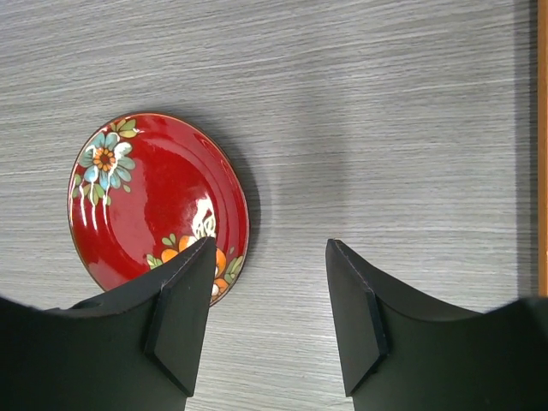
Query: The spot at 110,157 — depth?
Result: 26.1 cm
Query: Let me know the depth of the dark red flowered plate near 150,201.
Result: 26.2 cm
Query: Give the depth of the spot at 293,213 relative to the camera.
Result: 24.1 cm
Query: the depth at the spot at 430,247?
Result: 22.0 cm
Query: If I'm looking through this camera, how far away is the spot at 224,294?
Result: 25.2 cm
